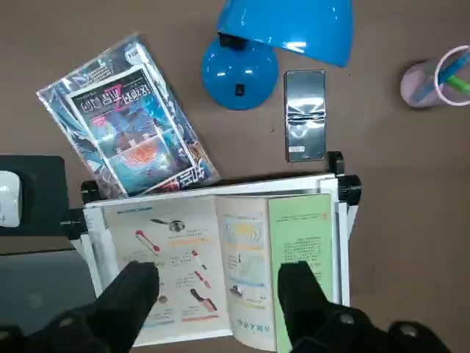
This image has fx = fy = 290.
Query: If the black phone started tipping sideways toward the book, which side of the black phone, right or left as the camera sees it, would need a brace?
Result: left
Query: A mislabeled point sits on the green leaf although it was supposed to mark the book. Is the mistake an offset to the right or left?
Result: right
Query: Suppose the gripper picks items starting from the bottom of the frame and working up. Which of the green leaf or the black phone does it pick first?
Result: the green leaf
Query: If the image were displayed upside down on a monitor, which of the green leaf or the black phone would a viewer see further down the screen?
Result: the black phone
